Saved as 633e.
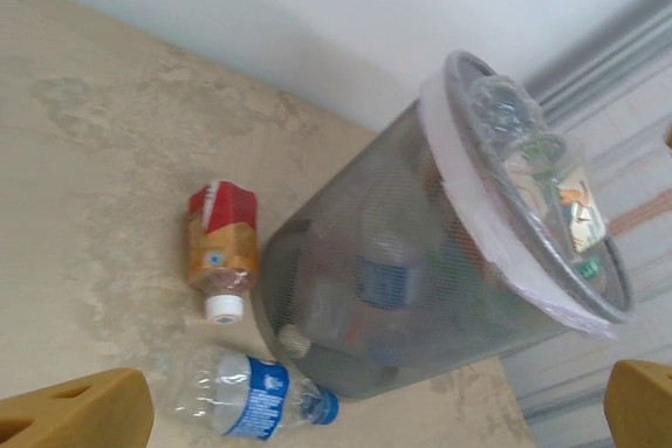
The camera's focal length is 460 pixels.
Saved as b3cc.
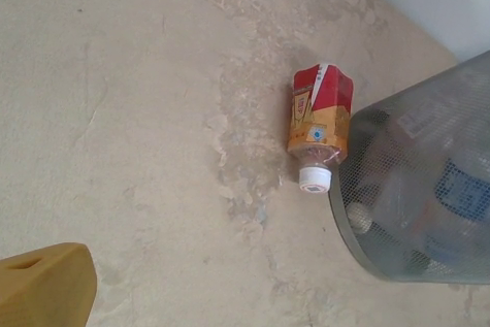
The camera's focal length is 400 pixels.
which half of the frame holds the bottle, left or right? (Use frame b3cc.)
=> Right
